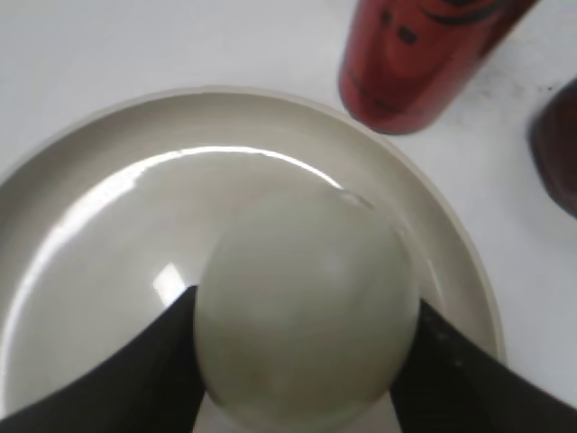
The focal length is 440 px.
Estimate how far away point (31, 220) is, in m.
0.166
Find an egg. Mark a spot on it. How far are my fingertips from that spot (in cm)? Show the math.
Where the fingertips would meet: pixel (299, 323), depth ≈ 12.0 cm
Egg: pixel (307, 311), depth ≈ 8.9 cm
Forward = object depth − fingertip depth = 8.9 − 12.0 = -3.1 cm
Right of the fingertips ≈ 0.1 cm
Down from the fingertips ≈ -1.1 cm
Straight-line distance = √(forward² + right² + down²) = √((-3.1)² + 0.1² + (-1.1)²) = 3.3 cm
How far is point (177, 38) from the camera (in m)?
0.204
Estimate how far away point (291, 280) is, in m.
0.090
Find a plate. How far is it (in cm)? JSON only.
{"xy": [81, 172], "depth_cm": 16.8}
